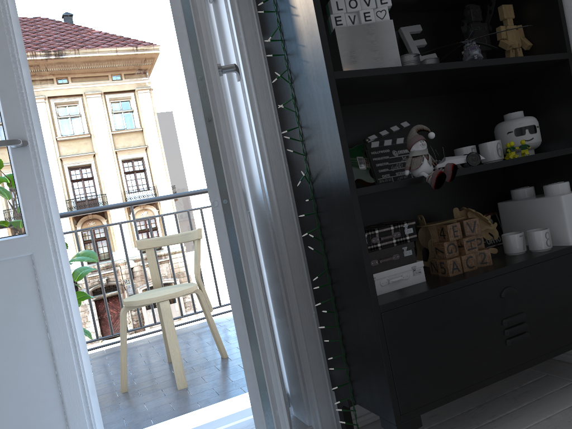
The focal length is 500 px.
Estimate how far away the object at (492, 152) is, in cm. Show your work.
Opposite edges: (479, 154), (502, 149)
Actual size ~ 7.4 cm
Size in pixels = sqrt((502 - 479)**2 + (154 - 149)**2) = 24 px
Depth = focal length * actual size / size in pixels = 500 * 7.4 / 24 = 154.2 cm
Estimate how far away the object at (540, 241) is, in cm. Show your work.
Opposite edges: (527, 239), (551, 239)
Actual size ~ 7.7 cm
Size in pixels = 551 - 527 = 24 px
Depth = focal length * actual size / size in pixels = 500 * 7.7 / 24 = 160.4 cm
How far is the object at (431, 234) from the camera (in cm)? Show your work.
Opposite edges: (416, 241), (497, 225)
Actual size ~ 27.6 cm
Size in pixels = sqrt((497 - 416)**2 + (241 - 225)**2) = 83 px
Depth = focal length * actual size / size in pixels = 500 * 27.6 / 83 = 166.3 cm
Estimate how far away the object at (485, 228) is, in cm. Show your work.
Opposite edges: (430, 226), (498, 237)
Actual size ~ 25.1 cm
Size in pixels = sqrt((498 - 430)**2 + (237 - 226)**2) = 69 px
Depth = focal length * actual size / size in pixels = 500 * 25.1 / 69 = 181.9 cm
